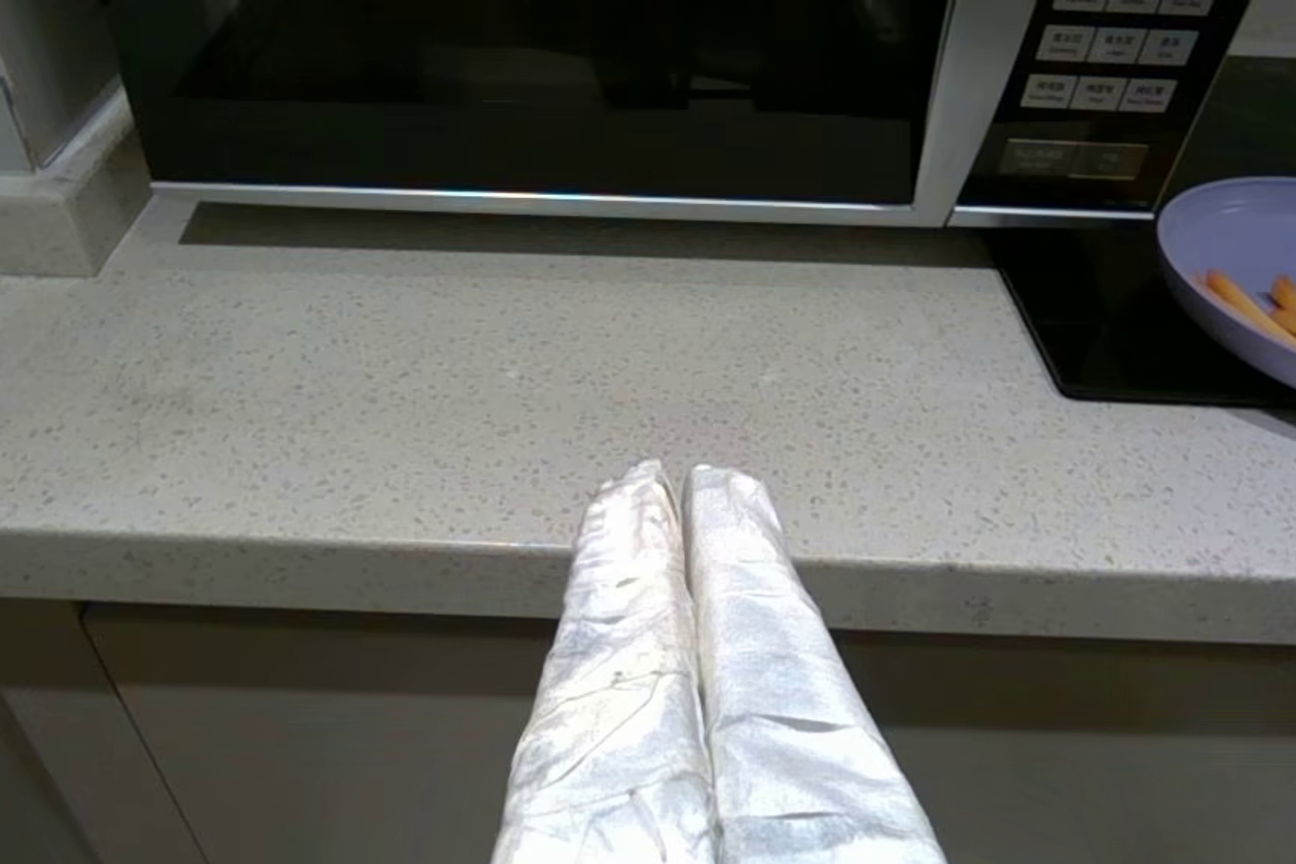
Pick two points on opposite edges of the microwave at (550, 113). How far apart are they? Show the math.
Physical size ≈ 46.8 cm
Edge pixels: (134, 113), (1197, 113)
Size in pixels = 1197 - 134 = 1063 px
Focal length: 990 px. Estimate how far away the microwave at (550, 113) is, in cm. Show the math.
Depth = focal length · physical size / size in pixels = 990 · 46.8 / 1063 = 43.6 cm
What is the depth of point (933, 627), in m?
0.359
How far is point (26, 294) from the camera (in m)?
0.439
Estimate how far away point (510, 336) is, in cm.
43.1
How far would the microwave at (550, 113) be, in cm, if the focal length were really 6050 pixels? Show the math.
Depth = focal length · physical size / size in pixels = 6050 · 46.8 / 1063 = 266.4 cm
